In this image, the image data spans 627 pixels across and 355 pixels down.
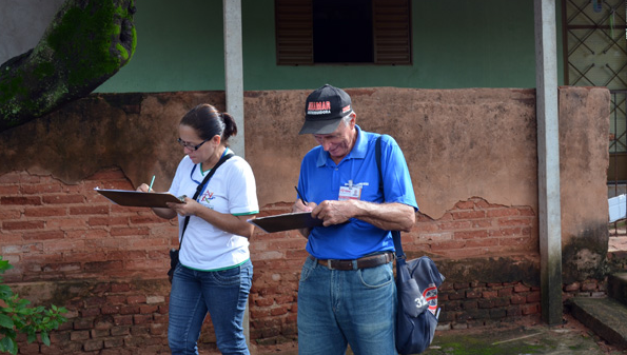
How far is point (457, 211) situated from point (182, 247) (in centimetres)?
300

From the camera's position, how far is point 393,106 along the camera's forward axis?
560cm

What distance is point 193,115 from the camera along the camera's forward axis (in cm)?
341

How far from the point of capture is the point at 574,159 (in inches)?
234

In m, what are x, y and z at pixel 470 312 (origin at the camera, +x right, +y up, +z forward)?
(1.36, -1.17, 5.85)

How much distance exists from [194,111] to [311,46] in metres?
4.41

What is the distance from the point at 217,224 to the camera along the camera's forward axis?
3311 millimetres

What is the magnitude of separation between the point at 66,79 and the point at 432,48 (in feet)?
15.2

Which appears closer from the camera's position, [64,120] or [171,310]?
[171,310]

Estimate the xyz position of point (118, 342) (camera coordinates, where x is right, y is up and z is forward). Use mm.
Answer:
(-1498, -1271, 5216)

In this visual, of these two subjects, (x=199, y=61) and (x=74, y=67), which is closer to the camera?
(x=74, y=67)

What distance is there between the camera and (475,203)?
584cm

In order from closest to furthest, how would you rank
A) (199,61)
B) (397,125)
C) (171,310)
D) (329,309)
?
(329,309) → (171,310) → (397,125) → (199,61)

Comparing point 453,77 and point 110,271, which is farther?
point 453,77

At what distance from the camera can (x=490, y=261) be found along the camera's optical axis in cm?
586

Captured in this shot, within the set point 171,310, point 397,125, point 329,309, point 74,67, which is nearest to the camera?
point 329,309

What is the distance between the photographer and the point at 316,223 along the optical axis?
9.45 feet

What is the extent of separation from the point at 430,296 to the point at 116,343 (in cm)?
315

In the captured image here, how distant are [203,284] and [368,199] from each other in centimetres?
107

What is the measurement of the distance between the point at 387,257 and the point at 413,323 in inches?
11.6

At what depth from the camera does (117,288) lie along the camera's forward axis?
519 cm

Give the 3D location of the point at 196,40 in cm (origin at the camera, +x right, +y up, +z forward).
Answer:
(-130, 152, 746)

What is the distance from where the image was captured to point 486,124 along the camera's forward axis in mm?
5804
